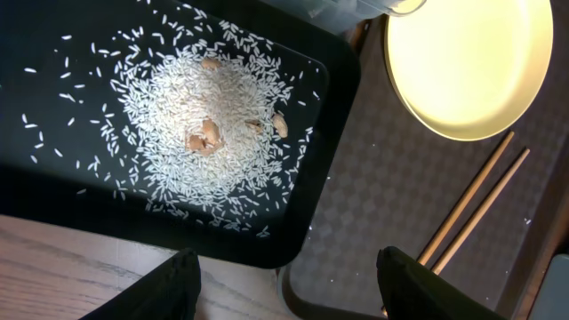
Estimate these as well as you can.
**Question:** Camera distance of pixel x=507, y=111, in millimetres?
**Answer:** 295 mm

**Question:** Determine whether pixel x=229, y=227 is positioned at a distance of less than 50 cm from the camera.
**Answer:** yes

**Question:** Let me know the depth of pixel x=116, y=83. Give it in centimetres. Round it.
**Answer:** 22 cm

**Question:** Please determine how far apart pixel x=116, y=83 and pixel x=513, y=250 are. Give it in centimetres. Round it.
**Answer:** 45 cm

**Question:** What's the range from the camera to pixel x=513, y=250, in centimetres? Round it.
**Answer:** 34 cm

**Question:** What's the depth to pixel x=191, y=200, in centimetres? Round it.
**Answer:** 25 cm

